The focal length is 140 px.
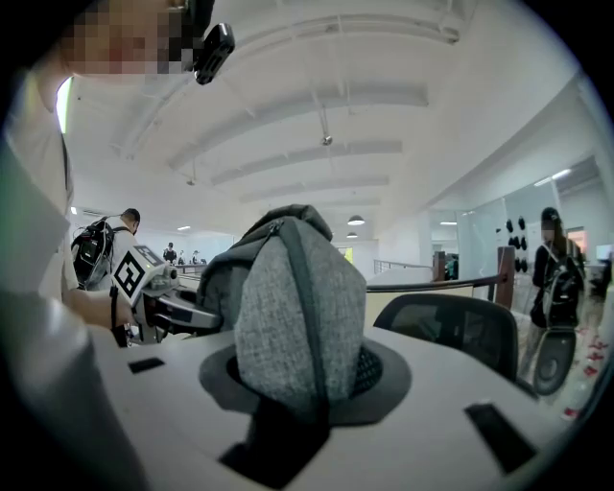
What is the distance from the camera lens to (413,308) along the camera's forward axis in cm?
29.3

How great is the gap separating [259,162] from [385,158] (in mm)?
3312

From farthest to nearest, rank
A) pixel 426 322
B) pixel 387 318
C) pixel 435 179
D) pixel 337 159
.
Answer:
pixel 337 159
pixel 435 179
pixel 387 318
pixel 426 322

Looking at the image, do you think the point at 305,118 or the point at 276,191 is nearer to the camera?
the point at 305,118

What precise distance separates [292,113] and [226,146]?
5.758ft

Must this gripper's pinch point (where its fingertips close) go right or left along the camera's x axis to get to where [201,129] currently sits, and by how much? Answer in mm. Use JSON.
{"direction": "left", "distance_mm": 2062}

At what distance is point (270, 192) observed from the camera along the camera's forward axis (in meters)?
5.08

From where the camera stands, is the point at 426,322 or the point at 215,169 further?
the point at 215,169

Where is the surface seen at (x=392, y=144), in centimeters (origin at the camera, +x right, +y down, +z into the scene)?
(193.6, -237.5, 262.6)

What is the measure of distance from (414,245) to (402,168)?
2059 millimetres

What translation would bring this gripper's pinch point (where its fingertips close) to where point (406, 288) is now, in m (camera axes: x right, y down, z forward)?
(0.698, 0.233, 0.784)

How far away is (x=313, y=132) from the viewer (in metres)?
2.49

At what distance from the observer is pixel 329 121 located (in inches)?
84.55

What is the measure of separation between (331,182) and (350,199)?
1.44 meters

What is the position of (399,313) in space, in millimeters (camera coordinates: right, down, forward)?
(230, 165, 312)

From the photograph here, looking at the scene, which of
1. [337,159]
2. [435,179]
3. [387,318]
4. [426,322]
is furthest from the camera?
[337,159]

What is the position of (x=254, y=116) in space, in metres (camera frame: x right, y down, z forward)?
(-0.942, -2.304, 1.935)

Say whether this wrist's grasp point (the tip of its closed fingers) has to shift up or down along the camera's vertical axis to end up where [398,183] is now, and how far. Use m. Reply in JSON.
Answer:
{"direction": "up", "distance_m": 1.900}

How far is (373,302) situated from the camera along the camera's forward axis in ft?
2.91

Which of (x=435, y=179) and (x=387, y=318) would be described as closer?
(x=387, y=318)

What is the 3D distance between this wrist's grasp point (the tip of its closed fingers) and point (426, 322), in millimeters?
336

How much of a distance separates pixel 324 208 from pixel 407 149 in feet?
12.36

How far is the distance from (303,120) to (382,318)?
3118mm

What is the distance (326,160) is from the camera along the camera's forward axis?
3.37 m

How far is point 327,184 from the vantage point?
4.55 metres

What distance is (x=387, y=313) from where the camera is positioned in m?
0.33

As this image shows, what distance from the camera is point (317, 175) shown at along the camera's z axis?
409.7cm
